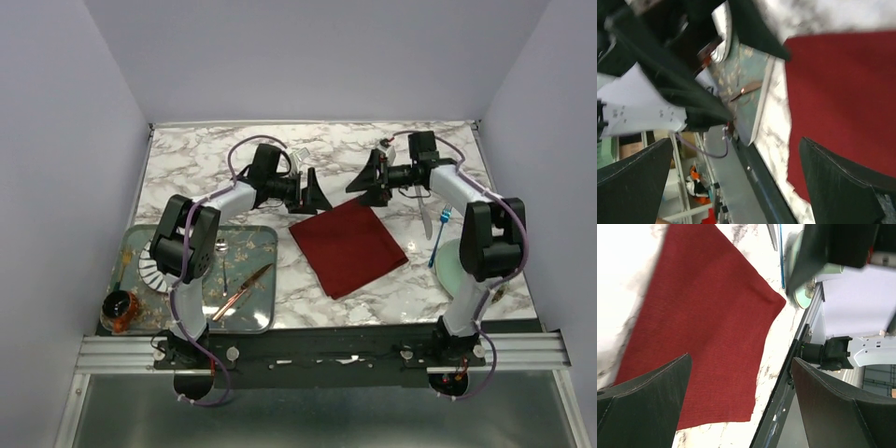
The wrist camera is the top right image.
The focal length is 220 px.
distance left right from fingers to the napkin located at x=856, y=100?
12.4 centimeters right

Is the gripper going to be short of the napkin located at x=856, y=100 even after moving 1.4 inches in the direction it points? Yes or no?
yes

